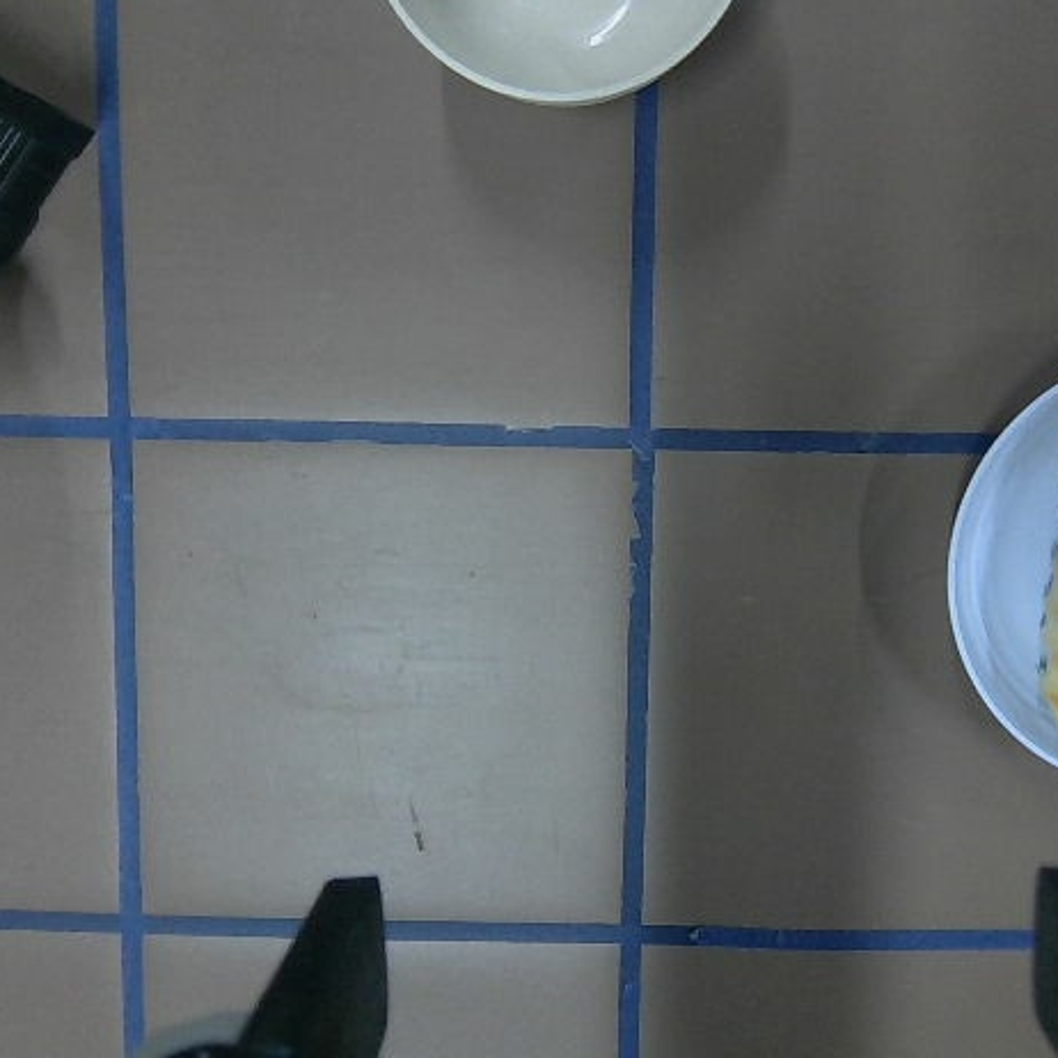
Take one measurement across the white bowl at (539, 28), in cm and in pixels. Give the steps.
Real span ≈ 11.4 cm
Edge pixels: (413, 32), (708, 32)
Span in the image = 708 - 413 = 295 px
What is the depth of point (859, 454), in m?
0.488
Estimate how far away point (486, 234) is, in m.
0.476
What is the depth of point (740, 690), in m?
0.500
